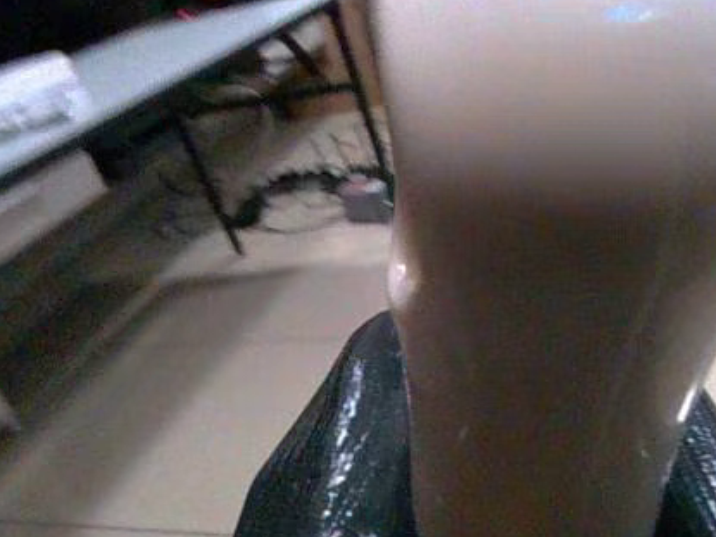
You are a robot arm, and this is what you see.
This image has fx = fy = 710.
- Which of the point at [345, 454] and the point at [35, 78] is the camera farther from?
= point at [35, 78]
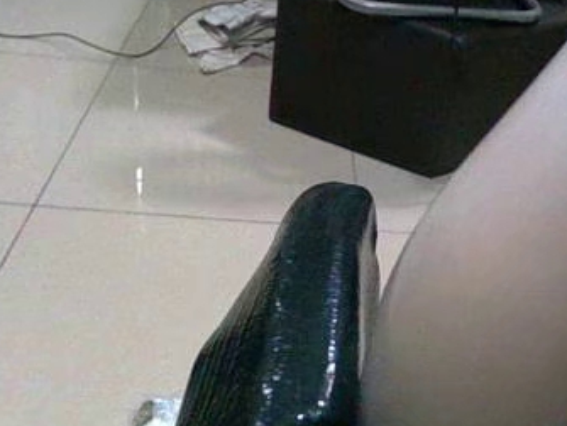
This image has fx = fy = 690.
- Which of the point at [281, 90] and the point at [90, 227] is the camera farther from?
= point at [281, 90]
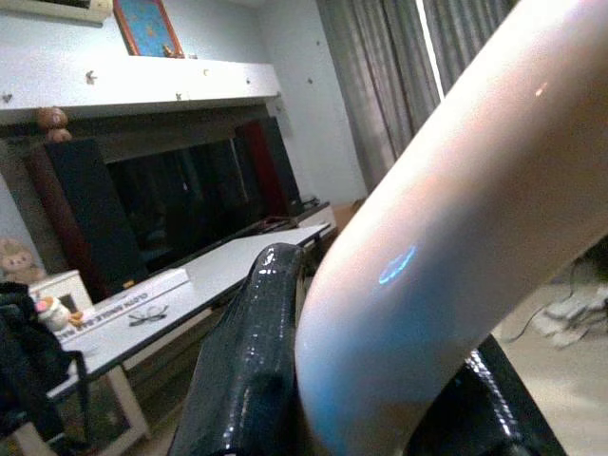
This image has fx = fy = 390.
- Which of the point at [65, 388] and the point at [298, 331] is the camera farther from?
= point at [65, 388]
